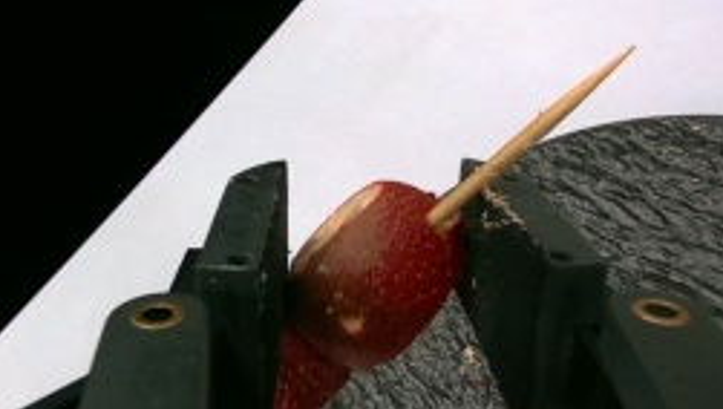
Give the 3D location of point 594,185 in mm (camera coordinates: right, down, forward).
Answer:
(84, -7, 230)

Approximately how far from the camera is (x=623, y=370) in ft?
0.220

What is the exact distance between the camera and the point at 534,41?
13.08 inches

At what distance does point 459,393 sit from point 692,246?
0.088 meters

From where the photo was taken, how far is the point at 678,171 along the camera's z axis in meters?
0.214

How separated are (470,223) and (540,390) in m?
0.033

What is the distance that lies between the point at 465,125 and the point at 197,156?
0.237m

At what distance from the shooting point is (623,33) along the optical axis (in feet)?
0.978

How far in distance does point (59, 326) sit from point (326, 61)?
0.268m

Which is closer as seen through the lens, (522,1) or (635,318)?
(635,318)

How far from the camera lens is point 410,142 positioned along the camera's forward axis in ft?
1.110

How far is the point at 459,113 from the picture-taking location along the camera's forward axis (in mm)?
330

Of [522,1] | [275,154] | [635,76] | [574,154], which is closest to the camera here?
[574,154]

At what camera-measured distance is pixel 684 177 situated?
0.212 meters

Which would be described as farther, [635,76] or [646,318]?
[635,76]

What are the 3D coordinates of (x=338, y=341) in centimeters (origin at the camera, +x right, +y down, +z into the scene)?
(-0.4, 2.1, 9.9)

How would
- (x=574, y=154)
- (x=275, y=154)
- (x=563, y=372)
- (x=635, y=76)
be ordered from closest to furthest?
(x=563, y=372)
(x=574, y=154)
(x=635, y=76)
(x=275, y=154)

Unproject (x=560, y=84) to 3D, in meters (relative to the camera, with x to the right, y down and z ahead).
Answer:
(0.094, -0.057, 0.300)

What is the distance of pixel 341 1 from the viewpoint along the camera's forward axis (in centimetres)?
50.1

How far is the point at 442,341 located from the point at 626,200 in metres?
0.081

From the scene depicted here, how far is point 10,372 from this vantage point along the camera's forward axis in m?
0.428

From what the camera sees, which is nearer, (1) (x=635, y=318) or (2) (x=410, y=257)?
(1) (x=635, y=318)

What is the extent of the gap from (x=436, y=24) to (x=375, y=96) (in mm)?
63
